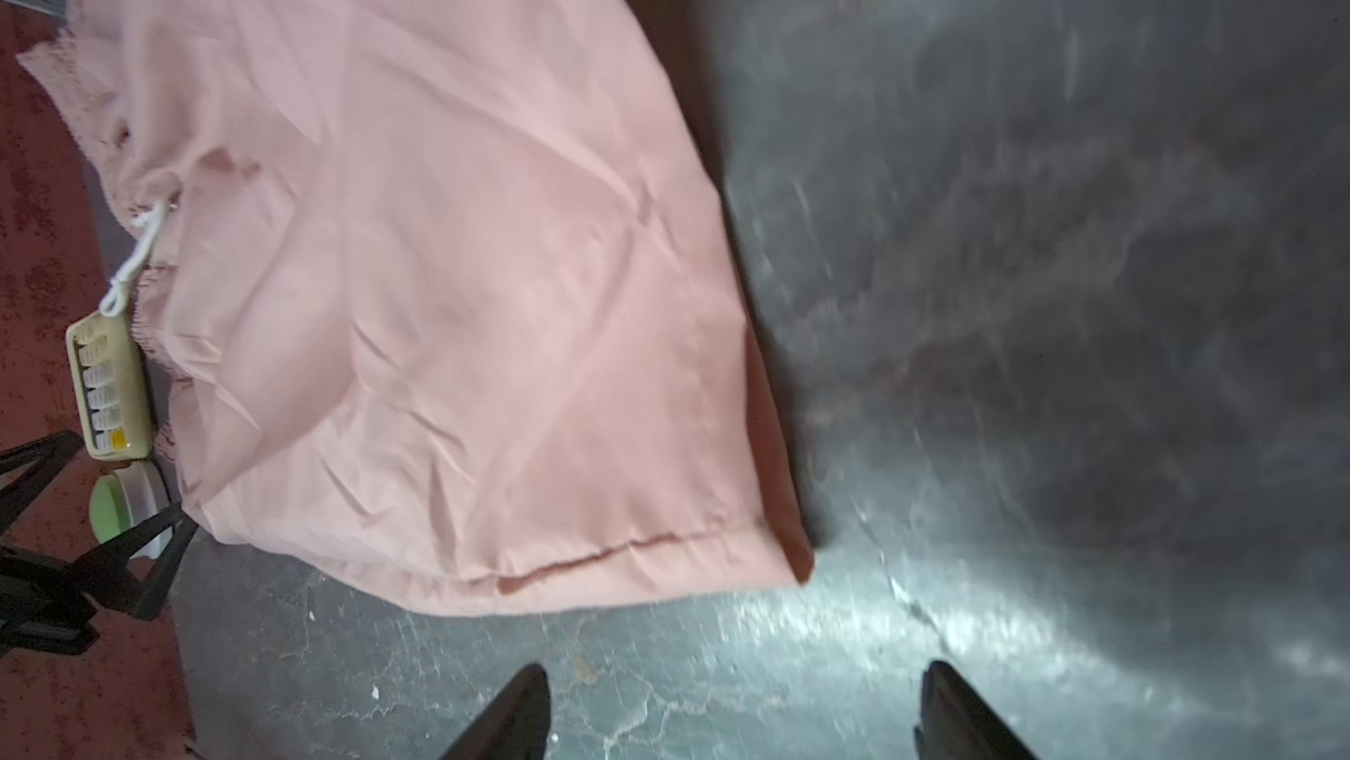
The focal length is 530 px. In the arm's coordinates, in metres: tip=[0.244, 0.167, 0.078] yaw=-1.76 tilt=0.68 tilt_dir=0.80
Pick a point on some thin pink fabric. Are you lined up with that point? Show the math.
Thin pink fabric: at (441, 314)
Where the gripper would land if lowered vertically: (849, 567)
Gap right in the picture ≈ -0.125 m
Gap up in the picture ≈ 0.067 m
Picture right, in the arm's axes = (cos(yaw), sin(yaw)) = (cos(-1.76), sin(-1.76)) = (-0.188, -0.982)
Picture up, in the arm's axes = (-sin(yaw), cos(yaw)) = (0.982, -0.188)
Move = gap right × picture right + gap up × picture up = -0.125 × (-0.188, -0.982) + 0.067 × (0.982, -0.188) = (0.089, 0.110) m
New position = tip + move = (0.244, 0.167) + (0.089, 0.110) = (0.333, 0.277) m
Length of the move = √(0.089² + 0.110²) = 0.141 m
Lined up (within 0.02 m)? 0.141 ≥ 0.02, so no
